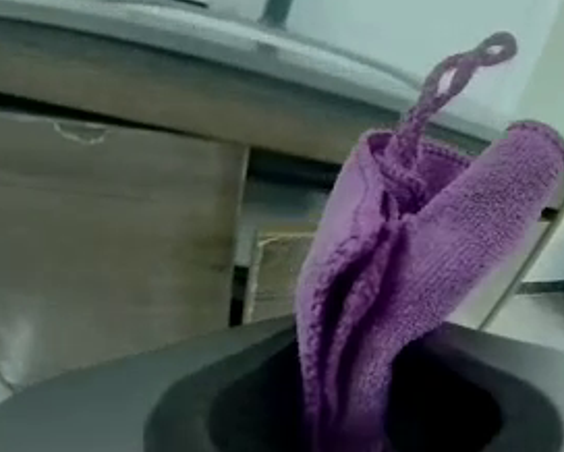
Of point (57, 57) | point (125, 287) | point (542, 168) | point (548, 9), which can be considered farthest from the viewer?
point (548, 9)

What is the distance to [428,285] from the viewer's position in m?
0.076

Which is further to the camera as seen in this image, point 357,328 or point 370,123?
point 370,123

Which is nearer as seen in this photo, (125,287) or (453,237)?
(453,237)

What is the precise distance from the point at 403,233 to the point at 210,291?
0.891ft

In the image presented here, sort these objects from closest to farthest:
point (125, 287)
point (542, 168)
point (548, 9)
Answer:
point (542, 168) < point (125, 287) < point (548, 9)

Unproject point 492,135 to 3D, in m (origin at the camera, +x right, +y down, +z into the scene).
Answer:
(0.175, -0.070, 0.217)

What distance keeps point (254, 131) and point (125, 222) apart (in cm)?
13.7

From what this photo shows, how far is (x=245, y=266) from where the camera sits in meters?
0.309

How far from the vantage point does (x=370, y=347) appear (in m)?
0.084

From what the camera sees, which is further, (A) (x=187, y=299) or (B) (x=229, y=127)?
(A) (x=187, y=299)

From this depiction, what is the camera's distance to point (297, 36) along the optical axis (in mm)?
530

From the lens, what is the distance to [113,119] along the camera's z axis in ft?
0.691

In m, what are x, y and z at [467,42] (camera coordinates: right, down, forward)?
(0.442, -0.431, 0.581)

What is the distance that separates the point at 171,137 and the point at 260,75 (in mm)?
81

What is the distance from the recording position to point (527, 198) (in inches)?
2.72

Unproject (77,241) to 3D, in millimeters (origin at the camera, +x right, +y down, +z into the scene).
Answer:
(-183, 20, 268)

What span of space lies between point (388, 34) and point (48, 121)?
2.122 ft

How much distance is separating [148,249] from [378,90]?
23.5 cm

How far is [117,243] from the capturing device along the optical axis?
273mm

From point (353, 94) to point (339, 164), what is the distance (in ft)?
0.210

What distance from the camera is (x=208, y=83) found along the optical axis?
0.631 feet

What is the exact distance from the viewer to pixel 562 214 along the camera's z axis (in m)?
0.316
